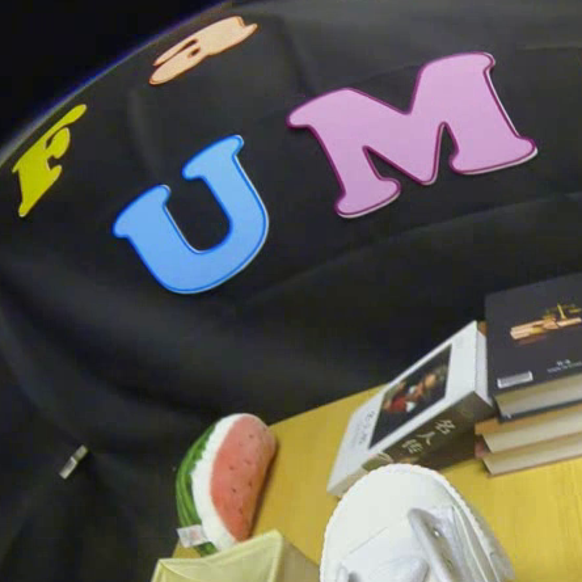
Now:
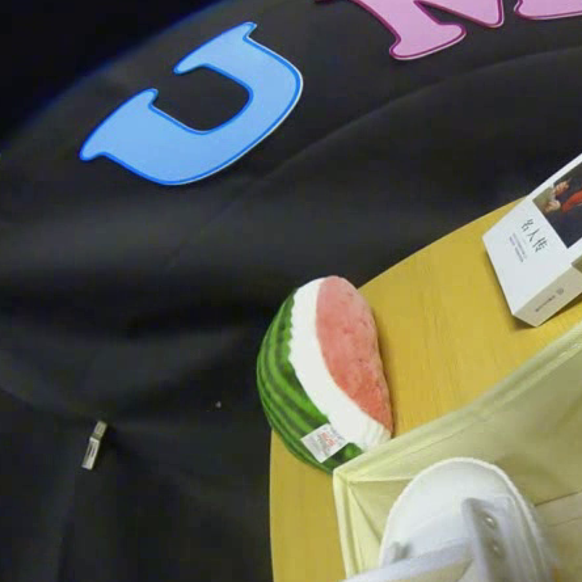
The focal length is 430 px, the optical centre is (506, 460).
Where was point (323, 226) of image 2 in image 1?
[268, 363]
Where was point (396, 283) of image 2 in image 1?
[302, 426]
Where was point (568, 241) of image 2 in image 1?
[371, 443]
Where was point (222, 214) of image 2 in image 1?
[201, 330]
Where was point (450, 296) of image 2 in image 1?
[319, 452]
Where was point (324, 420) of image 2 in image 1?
[199, 521]
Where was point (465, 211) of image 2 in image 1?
[375, 376]
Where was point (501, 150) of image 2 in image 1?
[411, 327]
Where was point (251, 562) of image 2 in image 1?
out of view
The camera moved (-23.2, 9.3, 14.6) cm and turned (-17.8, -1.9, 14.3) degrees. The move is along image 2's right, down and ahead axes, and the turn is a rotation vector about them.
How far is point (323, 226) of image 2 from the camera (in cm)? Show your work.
In image 1: (268, 363)
Lens distortion: too large to triangulate
Depth by eye ~ 51.8 cm
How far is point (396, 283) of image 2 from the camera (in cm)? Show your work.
In image 1: (302, 426)
Lens distortion: too large to triangulate
Depth by eye ~ 55.9 cm
